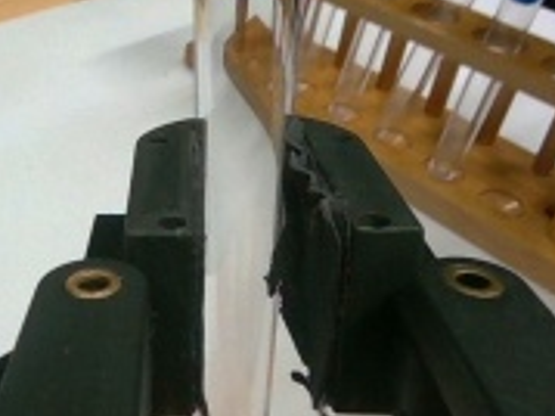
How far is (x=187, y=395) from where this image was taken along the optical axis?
0.291ft

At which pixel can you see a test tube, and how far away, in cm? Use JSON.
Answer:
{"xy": [243, 169], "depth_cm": 8.1}

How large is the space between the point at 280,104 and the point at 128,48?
35.4 centimetres

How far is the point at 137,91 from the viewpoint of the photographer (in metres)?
0.375

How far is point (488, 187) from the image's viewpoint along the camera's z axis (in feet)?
1.090

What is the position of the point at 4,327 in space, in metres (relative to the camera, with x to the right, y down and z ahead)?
(-0.103, 0.045, 0.246)

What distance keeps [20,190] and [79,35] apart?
5.98 inches

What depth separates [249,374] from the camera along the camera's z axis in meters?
0.098

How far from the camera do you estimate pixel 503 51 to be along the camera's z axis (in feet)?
0.949

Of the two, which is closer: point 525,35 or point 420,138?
point 525,35

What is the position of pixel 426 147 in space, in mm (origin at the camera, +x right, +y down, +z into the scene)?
(73, -31, 350)

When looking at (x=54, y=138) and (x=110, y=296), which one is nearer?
(x=110, y=296)

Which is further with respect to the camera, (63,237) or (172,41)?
(172,41)

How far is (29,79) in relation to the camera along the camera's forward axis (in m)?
0.370

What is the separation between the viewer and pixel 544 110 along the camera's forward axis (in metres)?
0.417

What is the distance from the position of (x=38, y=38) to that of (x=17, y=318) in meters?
0.220

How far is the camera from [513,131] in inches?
15.47

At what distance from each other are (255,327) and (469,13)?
0.250 metres
